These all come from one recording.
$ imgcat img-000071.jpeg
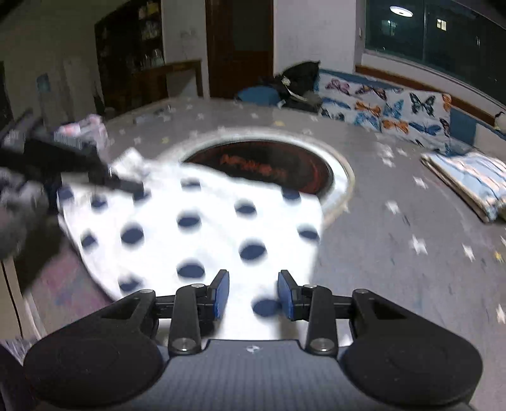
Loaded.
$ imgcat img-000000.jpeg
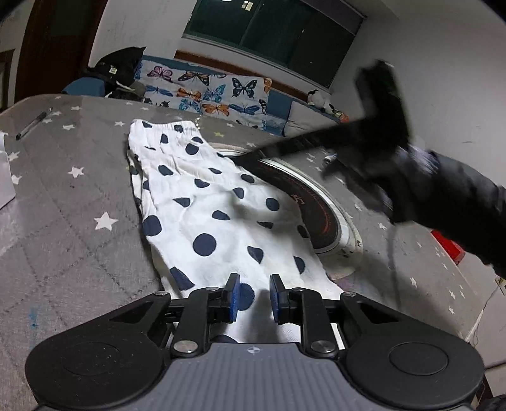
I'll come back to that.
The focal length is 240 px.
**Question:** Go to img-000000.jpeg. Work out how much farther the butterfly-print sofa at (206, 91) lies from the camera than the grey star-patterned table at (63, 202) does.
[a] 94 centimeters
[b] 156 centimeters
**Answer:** b

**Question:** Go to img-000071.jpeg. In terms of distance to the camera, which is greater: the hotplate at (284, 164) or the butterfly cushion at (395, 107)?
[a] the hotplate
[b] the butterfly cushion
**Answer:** b

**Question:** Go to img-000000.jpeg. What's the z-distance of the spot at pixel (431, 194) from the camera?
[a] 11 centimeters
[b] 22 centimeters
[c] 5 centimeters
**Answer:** b

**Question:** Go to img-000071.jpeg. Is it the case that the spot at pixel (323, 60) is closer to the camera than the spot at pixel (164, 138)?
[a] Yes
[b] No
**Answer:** b

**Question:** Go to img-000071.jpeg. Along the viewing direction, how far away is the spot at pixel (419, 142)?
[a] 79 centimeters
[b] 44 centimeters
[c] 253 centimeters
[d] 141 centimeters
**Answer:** d

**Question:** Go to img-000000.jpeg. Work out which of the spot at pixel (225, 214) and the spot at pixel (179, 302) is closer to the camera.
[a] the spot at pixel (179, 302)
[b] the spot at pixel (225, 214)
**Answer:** a

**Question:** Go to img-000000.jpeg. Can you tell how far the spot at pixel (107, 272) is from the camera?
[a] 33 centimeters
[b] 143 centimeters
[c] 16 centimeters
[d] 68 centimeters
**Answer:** c

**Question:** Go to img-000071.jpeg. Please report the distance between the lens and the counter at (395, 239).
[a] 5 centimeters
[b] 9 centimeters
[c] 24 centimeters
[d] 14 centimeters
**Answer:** c

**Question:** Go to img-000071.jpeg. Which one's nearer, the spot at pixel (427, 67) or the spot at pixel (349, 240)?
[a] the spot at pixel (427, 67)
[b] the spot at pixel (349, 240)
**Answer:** b

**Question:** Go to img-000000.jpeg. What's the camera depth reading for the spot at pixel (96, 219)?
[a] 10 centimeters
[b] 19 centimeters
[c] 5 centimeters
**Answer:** b

